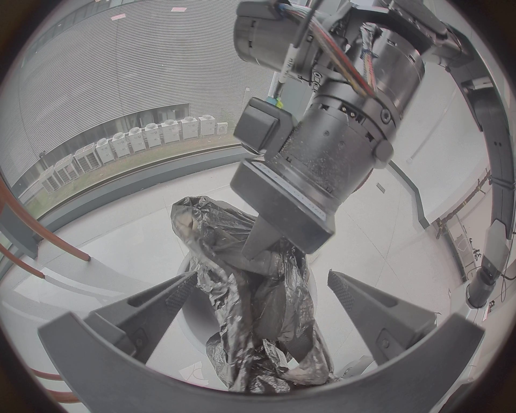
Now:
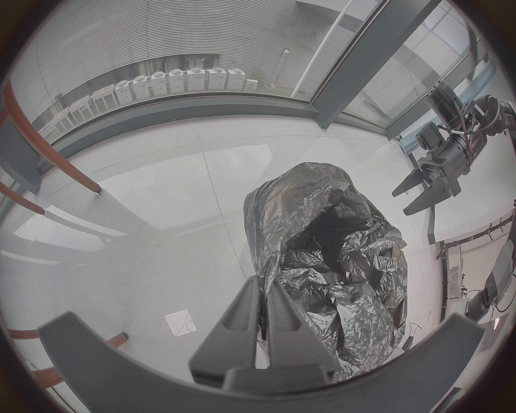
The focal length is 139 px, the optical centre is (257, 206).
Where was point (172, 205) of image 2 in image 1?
[148, 267]
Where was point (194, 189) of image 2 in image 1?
[165, 251]
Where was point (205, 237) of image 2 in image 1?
hidden
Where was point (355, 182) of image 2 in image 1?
hidden
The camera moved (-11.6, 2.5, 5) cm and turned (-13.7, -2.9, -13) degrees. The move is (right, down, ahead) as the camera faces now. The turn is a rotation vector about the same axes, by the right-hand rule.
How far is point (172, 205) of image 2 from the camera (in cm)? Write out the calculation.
Match in image 1: (148, 267)
Lens distortion: too large to triangulate
Estimated depth: about 33.1 cm
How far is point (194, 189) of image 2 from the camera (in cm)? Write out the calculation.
Match in image 1: (165, 251)
Lens distortion: too large to triangulate
Estimated depth: about 36.3 cm
